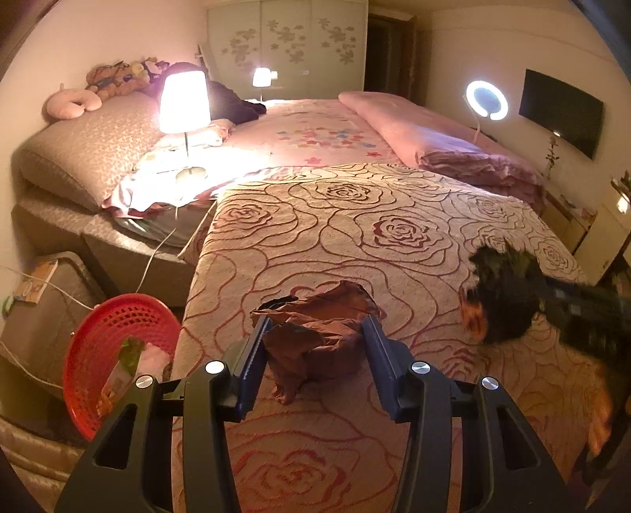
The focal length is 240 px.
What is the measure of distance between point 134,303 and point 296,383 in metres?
0.271

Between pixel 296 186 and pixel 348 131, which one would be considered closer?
pixel 296 186

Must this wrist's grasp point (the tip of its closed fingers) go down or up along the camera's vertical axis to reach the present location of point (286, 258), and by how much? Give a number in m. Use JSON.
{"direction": "up", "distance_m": 0.039}

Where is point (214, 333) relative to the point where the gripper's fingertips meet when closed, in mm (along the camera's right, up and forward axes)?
(-75, -18, 35)

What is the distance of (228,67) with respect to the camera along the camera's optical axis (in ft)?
7.833

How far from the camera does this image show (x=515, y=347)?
0.160 meters

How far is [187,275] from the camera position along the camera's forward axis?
0.679 metres

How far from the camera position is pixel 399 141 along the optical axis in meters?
0.792

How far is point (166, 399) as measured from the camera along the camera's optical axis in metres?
0.061

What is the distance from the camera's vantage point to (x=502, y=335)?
0.133 m

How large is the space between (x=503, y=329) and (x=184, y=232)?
2.484 ft

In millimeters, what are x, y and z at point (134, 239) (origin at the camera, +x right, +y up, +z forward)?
(-573, 74, 614)

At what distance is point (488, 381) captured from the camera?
6.0cm

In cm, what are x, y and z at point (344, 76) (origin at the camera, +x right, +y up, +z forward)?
(41.4, 264.1, 270.0)

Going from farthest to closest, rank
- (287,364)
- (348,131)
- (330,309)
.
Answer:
(348,131), (330,309), (287,364)

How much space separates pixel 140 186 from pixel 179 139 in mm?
395

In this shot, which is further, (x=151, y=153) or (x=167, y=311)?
(x=151, y=153)

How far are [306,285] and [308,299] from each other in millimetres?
63

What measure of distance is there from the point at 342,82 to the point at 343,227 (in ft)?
11.701

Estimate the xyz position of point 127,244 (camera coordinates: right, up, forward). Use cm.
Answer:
(-58.5, 5.9, 59.5)

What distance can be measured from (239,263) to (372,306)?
0.129 meters

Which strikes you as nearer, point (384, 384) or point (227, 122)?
point (384, 384)

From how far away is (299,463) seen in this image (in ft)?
0.354

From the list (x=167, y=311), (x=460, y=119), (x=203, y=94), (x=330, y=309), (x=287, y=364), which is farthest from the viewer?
(x=460, y=119)

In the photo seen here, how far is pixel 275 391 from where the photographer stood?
137 millimetres

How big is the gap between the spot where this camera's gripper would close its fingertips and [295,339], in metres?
0.027

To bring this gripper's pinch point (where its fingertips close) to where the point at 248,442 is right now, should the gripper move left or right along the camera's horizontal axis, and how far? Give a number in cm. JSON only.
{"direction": "left", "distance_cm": 4.1}
